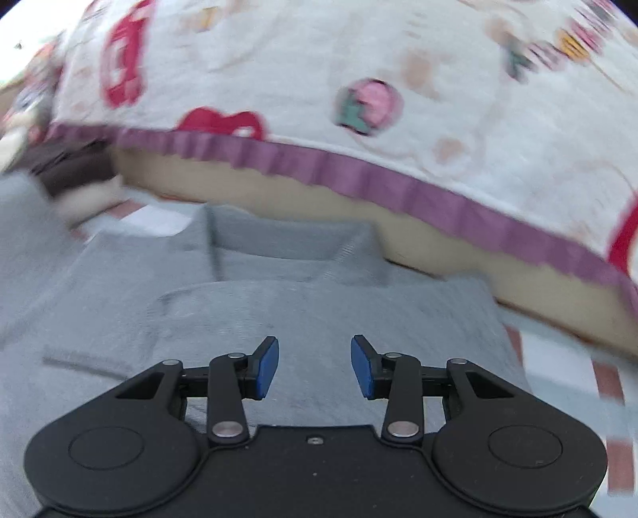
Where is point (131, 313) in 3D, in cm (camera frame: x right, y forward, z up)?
(-18.6, 25.8, -3.8)

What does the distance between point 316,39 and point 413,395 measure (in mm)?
363

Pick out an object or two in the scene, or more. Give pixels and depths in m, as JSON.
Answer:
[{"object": "grey sweater", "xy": [319, 303], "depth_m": 0.288}]

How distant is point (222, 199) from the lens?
17.80 inches

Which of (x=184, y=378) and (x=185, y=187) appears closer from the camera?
(x=184, y=378)

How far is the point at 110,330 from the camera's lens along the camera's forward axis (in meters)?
0.238

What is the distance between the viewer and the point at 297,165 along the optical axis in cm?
36.6

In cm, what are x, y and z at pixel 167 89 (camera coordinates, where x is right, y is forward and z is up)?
(-24.8, 37.8, 30.9)

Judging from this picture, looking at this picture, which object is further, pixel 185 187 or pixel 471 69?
pixel 185 187

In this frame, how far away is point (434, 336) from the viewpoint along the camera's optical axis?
0.874 ft

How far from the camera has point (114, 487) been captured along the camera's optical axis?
33 millimetres

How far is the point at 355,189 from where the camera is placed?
34.7 cm

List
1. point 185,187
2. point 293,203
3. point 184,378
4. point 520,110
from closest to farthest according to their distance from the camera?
point 184,378 → point 520,110 → point 293,203 → point 185,187

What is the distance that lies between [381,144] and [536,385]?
1.039 feet

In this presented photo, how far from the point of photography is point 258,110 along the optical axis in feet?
1.128

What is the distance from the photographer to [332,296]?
0.297 meters

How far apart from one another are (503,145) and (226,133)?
14.10 inches

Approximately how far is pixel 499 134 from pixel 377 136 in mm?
137
